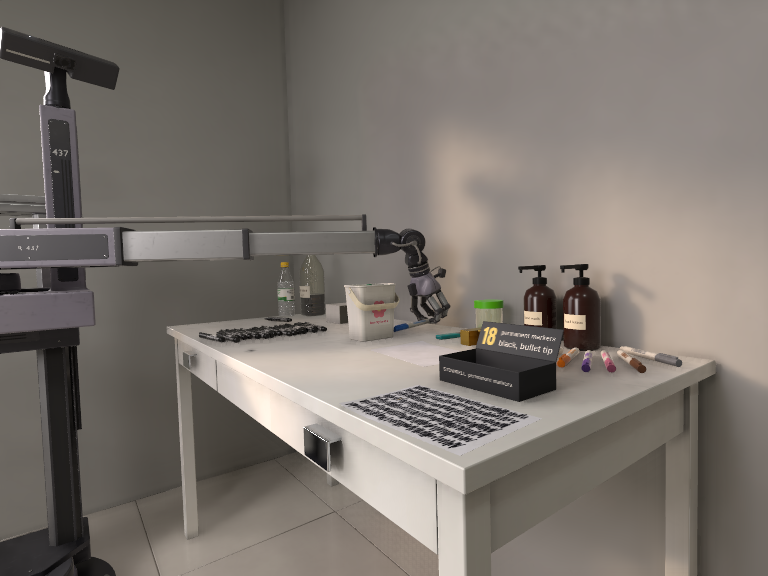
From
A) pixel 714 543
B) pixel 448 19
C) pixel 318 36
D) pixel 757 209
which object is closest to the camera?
pixel 757 209

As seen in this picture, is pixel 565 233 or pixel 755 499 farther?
pixel 565 233

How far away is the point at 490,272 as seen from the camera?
1.186 meters

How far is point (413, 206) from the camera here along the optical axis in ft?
4.690

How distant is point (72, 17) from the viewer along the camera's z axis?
163.6 centimetres

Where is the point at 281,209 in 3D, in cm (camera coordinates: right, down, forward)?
(-51.0, -39.0, 214.9)

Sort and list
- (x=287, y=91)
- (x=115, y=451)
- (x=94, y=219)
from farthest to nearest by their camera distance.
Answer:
(x=287, y=91)
(x=115, y=451)
(x=94, y=219)

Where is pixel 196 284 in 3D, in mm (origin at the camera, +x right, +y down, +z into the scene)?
(-832, -16, 1919)

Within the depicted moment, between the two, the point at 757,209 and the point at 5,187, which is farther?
the point at 5,187

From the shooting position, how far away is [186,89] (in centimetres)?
187.8

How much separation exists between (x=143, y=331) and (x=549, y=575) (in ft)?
5.497

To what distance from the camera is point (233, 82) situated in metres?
1.997

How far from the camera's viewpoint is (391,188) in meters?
1.519

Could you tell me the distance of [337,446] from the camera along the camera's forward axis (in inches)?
24.42

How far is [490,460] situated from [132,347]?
1777 mm

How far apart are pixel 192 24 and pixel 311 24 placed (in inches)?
20.29

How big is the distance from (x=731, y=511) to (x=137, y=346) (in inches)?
76.19

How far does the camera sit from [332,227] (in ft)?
6.106

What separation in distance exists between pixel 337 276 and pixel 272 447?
0.960 meters

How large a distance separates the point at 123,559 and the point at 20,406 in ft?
2.200

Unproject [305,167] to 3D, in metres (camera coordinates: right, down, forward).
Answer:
(-0.369, -0.567, 2.034)

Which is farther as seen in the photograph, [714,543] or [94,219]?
[94,219]

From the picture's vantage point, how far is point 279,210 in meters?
2.143
